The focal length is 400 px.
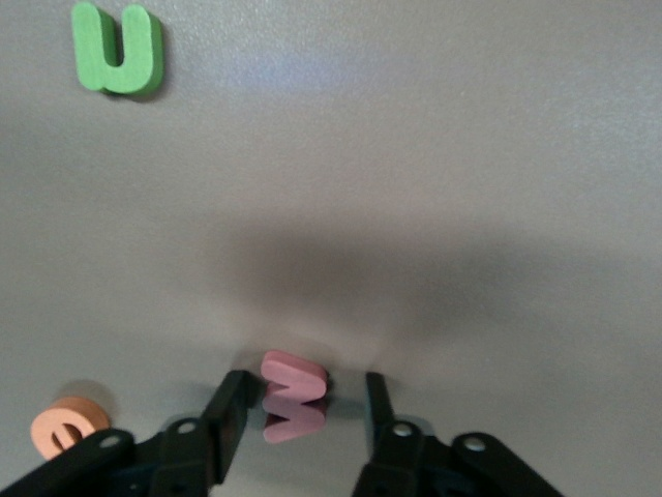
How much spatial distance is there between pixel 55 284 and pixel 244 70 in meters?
0.10

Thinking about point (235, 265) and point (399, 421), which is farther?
point (235, 265)

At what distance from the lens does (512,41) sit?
0.12 meters

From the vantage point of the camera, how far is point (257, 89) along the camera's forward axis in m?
0.13

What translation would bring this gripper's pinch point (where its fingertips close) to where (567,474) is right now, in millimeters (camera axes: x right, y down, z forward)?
(108, 34, 1)

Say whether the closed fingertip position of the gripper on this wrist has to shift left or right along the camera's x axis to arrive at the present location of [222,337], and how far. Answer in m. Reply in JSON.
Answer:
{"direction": "left", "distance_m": 0.031}

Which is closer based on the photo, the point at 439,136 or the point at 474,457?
the point at 474,457

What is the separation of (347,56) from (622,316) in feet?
0.45

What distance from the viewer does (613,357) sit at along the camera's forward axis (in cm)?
15.1

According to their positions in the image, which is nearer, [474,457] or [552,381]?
[474,457]

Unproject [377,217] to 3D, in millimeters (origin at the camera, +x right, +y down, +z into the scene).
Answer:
(15, -11, 139)

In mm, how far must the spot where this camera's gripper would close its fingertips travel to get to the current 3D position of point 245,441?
31

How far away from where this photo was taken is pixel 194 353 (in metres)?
0.15

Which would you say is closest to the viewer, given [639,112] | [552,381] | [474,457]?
[474,457]

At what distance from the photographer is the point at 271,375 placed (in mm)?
149

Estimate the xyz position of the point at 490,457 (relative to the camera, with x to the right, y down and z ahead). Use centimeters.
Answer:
(4.0, 5.3, 10.2)

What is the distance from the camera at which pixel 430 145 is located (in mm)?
133

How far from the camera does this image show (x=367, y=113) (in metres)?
0.13

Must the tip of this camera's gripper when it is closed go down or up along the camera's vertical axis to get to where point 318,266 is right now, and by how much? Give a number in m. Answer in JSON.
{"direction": "up", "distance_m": 0.054}

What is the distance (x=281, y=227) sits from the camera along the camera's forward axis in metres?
0.14

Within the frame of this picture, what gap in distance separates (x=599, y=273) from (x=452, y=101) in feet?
0.27

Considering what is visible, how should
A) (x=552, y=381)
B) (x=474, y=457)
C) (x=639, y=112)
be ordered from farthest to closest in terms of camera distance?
(x=552, y=381) → (x=639, y=112) → (x=474, y=457)

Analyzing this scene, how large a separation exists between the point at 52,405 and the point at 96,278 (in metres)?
0.06

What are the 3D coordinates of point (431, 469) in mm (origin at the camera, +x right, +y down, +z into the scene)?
(26, 58, 105)

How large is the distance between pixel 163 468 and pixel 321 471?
0.09 meters

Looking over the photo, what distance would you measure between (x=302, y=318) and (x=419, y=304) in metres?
0.04

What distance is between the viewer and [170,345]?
0.499 feet
